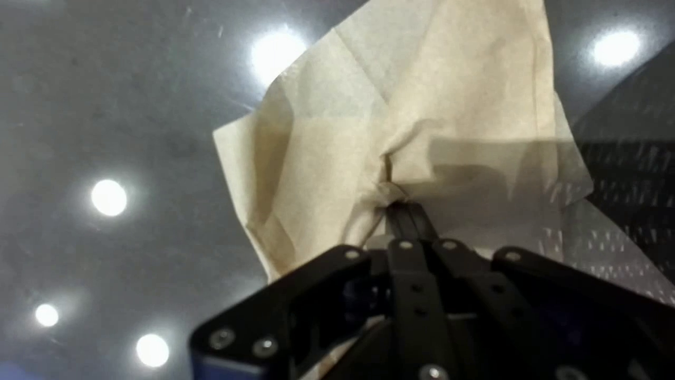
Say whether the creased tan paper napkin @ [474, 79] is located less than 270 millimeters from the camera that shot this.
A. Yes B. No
A.
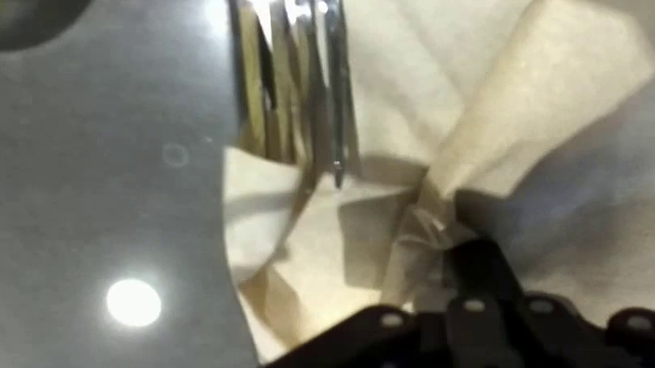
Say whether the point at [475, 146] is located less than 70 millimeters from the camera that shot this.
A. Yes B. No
B.
